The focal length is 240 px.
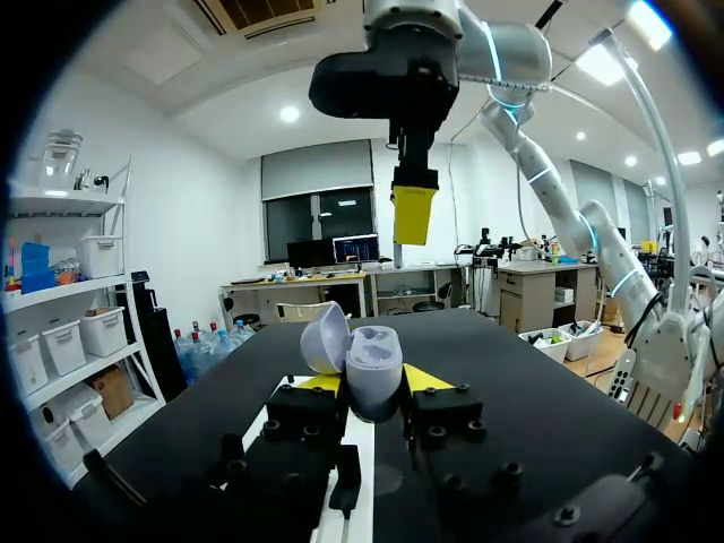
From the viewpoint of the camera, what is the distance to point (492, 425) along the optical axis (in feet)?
0.71

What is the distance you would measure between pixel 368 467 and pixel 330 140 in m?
3.35

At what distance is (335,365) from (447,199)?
312.8cm

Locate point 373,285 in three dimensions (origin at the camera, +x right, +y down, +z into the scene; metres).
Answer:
(0.010, 0.097, 2.505)

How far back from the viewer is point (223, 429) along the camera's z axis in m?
0.22

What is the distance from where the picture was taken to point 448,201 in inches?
113.32

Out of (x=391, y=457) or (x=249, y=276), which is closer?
(x=391, y=457)

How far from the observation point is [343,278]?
217.0 cm

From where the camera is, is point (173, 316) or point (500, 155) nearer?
point (173, 316)

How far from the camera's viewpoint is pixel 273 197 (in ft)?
9.94

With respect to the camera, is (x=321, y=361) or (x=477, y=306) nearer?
(x=321, y=361)

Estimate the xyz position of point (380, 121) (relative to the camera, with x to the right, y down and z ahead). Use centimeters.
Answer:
(9.2, -184.7, 241.3)

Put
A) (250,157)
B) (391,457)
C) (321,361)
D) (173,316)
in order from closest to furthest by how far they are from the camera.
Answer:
1. (321,361)
2. (391,457)
3. (173,316)
4. (250,157)

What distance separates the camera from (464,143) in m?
2.81

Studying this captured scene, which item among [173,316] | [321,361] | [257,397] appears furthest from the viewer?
[173,316]

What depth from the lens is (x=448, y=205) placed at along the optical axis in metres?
2.88

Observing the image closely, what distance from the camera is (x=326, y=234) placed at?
3.14m

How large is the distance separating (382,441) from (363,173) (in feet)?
10.34

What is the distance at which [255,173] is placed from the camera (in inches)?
116.38

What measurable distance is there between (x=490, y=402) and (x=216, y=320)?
272.9 centimetres

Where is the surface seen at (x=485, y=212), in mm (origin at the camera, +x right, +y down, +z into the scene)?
(1434, -818, 2714)

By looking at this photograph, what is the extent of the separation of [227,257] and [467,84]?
10.721 feet

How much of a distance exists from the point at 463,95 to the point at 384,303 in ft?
7.97
